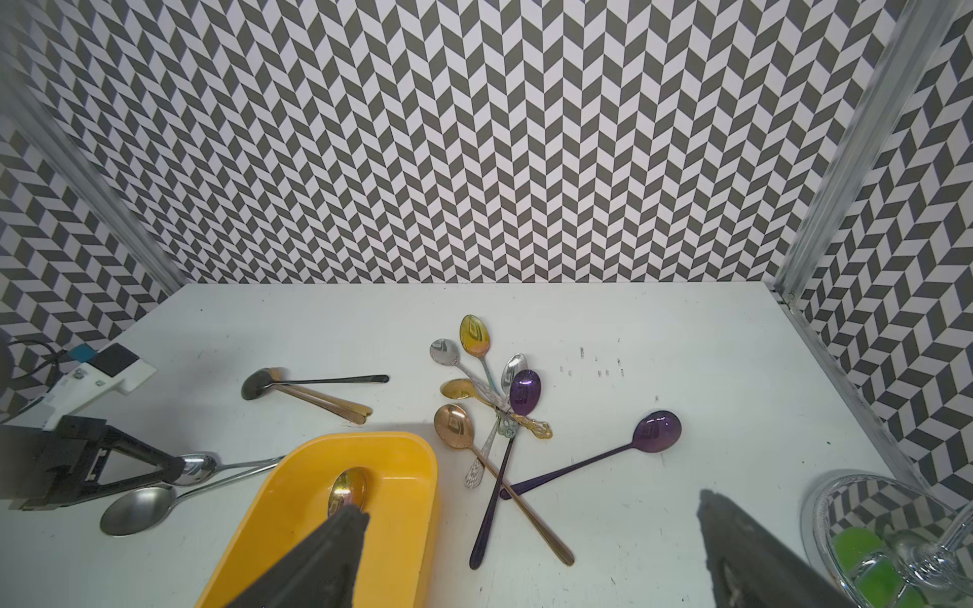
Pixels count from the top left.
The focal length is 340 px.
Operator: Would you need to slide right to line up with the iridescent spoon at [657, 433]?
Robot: yes
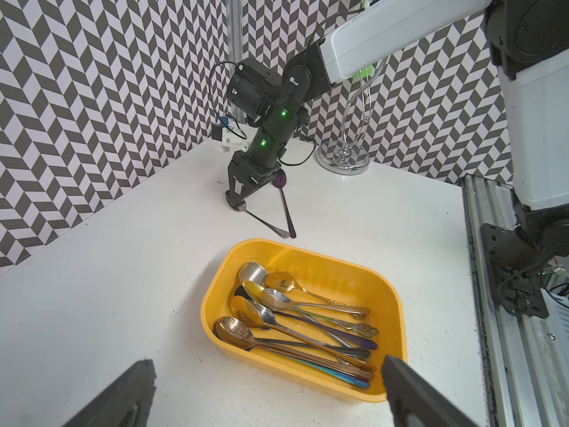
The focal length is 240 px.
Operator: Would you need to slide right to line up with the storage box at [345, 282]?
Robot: yes
